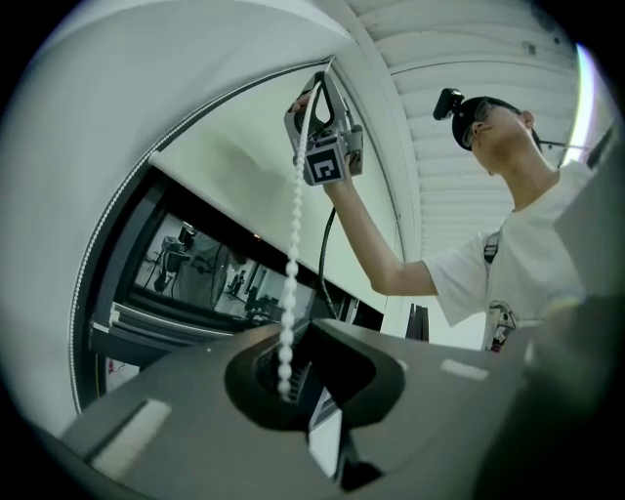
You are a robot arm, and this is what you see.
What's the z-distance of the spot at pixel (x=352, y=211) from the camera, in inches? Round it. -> Measured from the camera, the spot at pixel (x=352, y=211) is 11 in away.
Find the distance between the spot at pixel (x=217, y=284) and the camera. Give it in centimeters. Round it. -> The spot at pixel (x=217, y=284) appears at a camera distance of 28 cm.
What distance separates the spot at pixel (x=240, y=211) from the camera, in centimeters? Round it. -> The spot at pixel (x=240, y=211) sits 26 cm from the camera.
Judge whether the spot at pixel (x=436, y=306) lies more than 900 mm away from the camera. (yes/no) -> yes
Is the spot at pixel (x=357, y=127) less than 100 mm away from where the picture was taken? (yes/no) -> no
